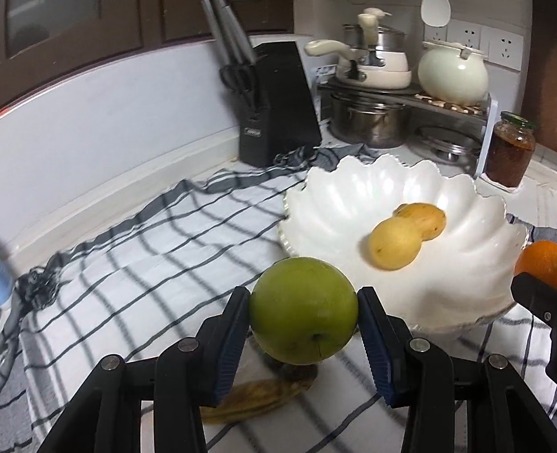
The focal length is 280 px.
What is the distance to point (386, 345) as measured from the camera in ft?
0.24

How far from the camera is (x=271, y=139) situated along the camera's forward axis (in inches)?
18.64

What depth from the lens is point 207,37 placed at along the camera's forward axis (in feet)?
1.52

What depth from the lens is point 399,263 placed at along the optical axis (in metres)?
0.26

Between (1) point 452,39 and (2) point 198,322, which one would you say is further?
(1) point 452,39

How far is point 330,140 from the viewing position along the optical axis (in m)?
0.61

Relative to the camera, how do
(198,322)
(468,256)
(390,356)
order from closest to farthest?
(390,356), (198,322), (468,256)

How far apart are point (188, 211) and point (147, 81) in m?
0.24

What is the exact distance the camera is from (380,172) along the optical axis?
0.37m

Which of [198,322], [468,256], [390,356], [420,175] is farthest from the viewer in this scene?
[420,175]

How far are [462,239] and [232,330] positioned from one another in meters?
0.33

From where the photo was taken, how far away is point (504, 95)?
42.3cm

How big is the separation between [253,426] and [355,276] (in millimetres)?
184

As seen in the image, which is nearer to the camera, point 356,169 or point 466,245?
point 466,245

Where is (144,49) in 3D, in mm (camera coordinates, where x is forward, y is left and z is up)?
(394, 259, 326)

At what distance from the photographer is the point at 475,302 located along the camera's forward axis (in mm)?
222

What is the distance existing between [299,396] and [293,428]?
0.03 metres

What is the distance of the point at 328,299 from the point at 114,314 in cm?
27.9

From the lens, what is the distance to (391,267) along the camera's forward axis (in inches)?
10.56

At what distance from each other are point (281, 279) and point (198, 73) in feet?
1.54

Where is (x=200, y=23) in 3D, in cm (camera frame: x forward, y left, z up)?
(43.7, 17.1, 41.1)

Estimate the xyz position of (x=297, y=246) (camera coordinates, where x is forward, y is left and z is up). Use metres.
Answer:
(0.263, -0.018, -0.019)

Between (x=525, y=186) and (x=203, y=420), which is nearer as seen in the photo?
(x=203, y=420)
